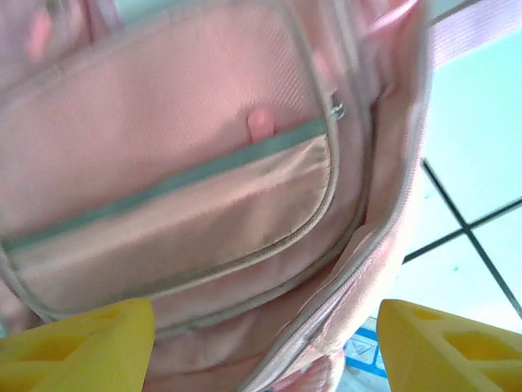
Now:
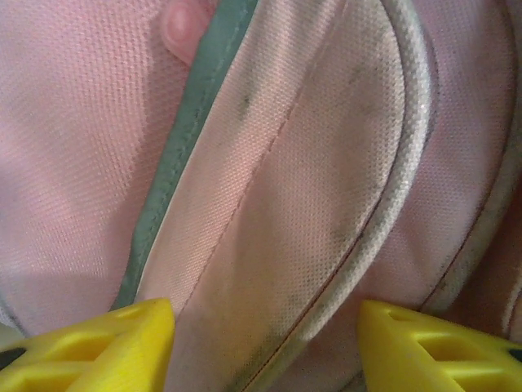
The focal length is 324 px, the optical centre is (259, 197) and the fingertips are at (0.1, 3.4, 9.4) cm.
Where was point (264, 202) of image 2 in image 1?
[238, 215]
